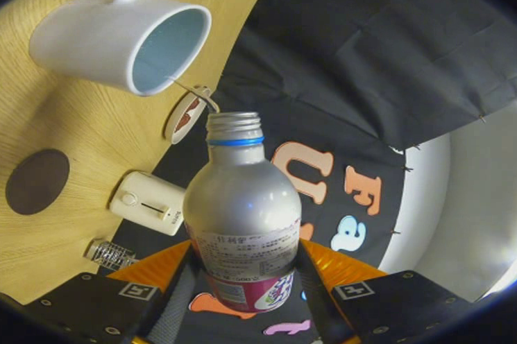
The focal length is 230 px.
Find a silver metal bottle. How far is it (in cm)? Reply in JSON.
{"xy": [243, 198], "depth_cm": 10.0}
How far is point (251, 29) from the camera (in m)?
0.748
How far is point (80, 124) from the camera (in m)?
0.220
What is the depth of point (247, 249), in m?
0.102
